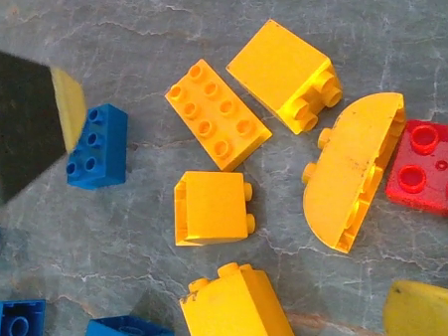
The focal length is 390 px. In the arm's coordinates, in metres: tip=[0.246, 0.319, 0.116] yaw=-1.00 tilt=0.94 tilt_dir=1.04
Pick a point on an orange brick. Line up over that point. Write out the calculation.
Orange brick: pixel (241, 326)
Where the gripper would land: (304, 298)
Gap right in the picture ≈ -0.016 m
Gap up in the picture ≈ -0.010 m
Picture right, in the arm's axes = (cos(yaw), sin(yaw)) = (cos(-1.00), sin(-1.00)) = (0.540, -0.841)
Picture up, in the arm's axes = (-sin(yaw), cos(yaw)) = (0.841, 0.540)
Move = gap right * picture right + gap up * picture up = -0.016 * (0.540, -0.841) + (-0.010) * (0.841, 0.540) = (-0.017, 0.008) m
Target = tip + move = (0.246, 0.319) + (-0.017, 0.008) = (0.229, 0.327) m
Distance to move = sqrt((-0.017)^2 + 0.008^2) = 0.019 m
Lined up before the move (within 0.02 m)? 0.019 < 0.02, so yes
